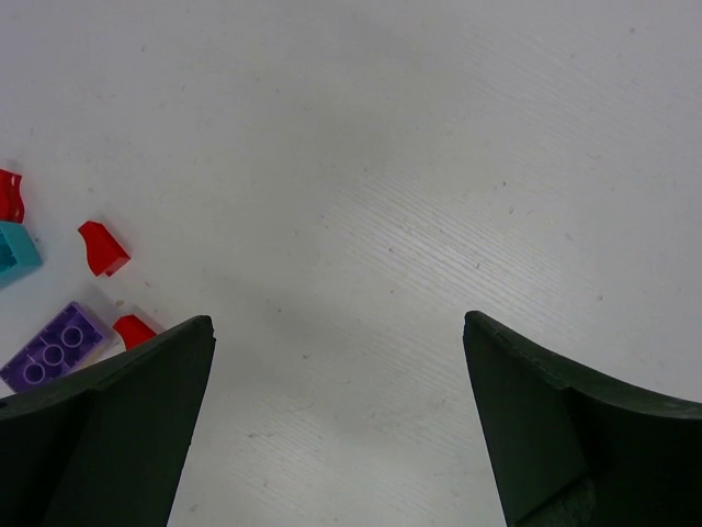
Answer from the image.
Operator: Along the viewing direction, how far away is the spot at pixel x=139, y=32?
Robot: 29.5 cm.
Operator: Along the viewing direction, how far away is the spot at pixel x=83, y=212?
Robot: 28.9 cm.
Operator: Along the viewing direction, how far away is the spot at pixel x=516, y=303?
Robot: 29.2 cm.
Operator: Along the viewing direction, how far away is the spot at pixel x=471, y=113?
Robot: 29.7 cm.
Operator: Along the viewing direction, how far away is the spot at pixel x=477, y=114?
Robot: 29.7 cm.
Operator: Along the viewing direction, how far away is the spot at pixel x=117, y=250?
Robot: 28.0 cm.
